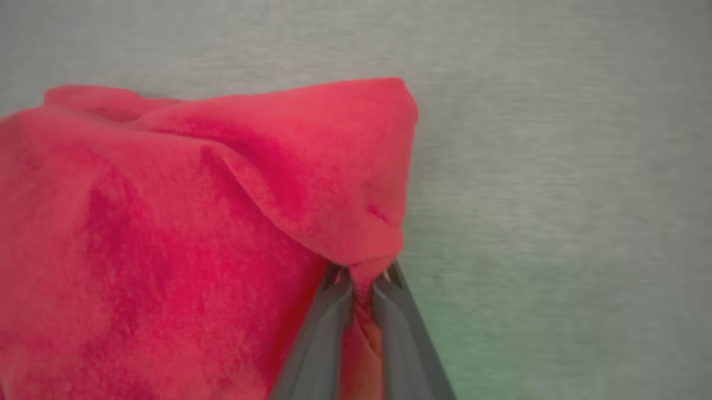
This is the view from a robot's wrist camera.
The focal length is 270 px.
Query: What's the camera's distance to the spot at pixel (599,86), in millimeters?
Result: approximately 141 millimeters
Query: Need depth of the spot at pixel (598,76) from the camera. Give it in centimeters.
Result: approximately 14.4 centimeters
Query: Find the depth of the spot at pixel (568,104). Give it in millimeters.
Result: approximately 140 millimeters
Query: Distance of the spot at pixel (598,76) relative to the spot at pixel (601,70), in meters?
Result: approximately 0.005 meters
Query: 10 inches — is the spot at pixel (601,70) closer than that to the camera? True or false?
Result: true
